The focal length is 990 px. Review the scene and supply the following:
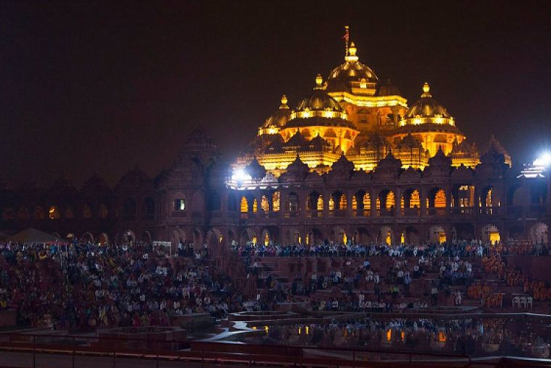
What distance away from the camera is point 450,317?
43.5 metres

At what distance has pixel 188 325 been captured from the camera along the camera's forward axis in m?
41.6

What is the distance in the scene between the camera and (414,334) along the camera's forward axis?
38.2 meters

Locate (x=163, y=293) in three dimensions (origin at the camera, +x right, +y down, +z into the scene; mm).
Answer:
(-5373, 5269, 47724)

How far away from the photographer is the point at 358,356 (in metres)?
30.5

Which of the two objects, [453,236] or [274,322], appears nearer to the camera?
[274,322]

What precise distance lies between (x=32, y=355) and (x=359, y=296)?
23.6 meters

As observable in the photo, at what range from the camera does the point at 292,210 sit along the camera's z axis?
78.2 metres

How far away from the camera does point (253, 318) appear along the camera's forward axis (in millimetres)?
42756

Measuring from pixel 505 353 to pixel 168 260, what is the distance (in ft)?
90.7

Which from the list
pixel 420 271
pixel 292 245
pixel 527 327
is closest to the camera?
pixel 527 327

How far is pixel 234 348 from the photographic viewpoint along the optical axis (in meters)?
29.2

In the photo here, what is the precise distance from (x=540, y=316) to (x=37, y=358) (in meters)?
23.9

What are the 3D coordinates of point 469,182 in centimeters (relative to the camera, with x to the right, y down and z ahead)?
(1354, -10, 6941)

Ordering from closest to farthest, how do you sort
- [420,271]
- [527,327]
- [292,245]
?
[527,327]
[420,271]
[292,245]

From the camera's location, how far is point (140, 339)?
88.9 feet

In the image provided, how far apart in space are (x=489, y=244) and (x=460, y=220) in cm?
618

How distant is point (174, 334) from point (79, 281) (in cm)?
1197

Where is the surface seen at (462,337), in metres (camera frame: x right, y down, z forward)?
(7.05, 5.77, 37.39)

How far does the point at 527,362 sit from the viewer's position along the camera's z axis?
83.9ft

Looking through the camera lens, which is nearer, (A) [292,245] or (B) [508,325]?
(B) [508,325]

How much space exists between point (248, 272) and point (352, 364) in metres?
33.5

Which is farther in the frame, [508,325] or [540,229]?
[540,229]
